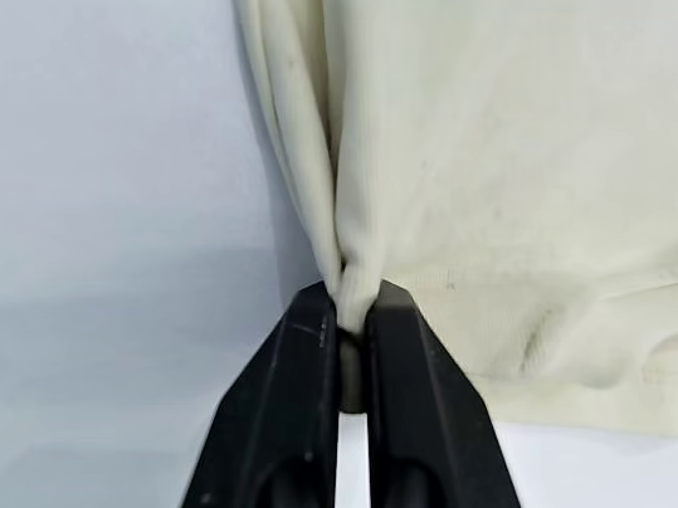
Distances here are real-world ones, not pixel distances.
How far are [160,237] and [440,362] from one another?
0.221 ft

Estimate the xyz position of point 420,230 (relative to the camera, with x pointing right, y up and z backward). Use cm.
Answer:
(2.1, 0.6, -9.5)

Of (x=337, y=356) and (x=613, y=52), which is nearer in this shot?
(x=337, y=356)

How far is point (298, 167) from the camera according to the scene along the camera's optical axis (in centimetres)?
8.2

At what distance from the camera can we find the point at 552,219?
104mm

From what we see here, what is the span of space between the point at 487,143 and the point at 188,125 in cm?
7.2

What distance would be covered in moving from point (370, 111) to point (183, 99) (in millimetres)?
41

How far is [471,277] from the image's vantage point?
0.101 metres

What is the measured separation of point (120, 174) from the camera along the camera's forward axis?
0.086 m

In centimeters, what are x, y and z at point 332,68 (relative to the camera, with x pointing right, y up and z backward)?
(-0.1, 3.9, -8.1)

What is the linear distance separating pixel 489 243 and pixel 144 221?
3.35 inches

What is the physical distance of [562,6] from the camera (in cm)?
9.4

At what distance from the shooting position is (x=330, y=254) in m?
0.081

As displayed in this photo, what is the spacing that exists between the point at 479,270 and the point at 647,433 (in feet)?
0.320

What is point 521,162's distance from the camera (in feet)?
0.327

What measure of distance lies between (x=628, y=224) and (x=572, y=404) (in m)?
0.058

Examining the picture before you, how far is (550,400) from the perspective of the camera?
11.4 centimetres

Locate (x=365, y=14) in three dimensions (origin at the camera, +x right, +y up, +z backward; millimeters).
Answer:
(5, 48, -78)

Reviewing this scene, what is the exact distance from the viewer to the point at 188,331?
0.307 ft
